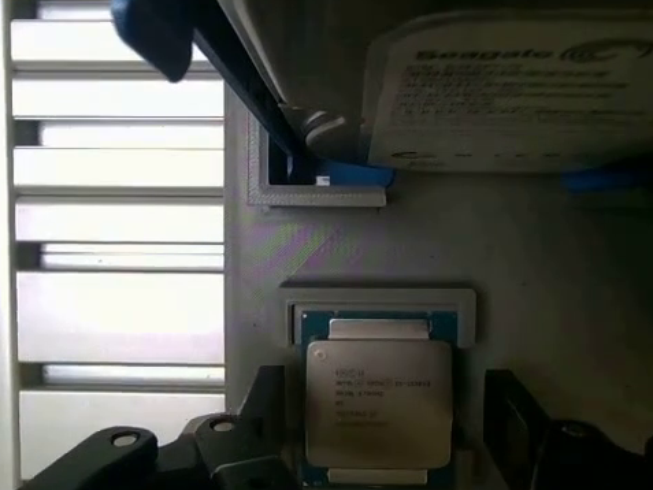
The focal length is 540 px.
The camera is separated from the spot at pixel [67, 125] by 6.9 inches.
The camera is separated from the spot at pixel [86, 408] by 7.1 inches.
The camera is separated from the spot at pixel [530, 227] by 6.4 inches.
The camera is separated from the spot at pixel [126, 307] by 7.0 inches.
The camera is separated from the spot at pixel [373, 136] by 3.8 inches.
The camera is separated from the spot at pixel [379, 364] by 6.1 inches.
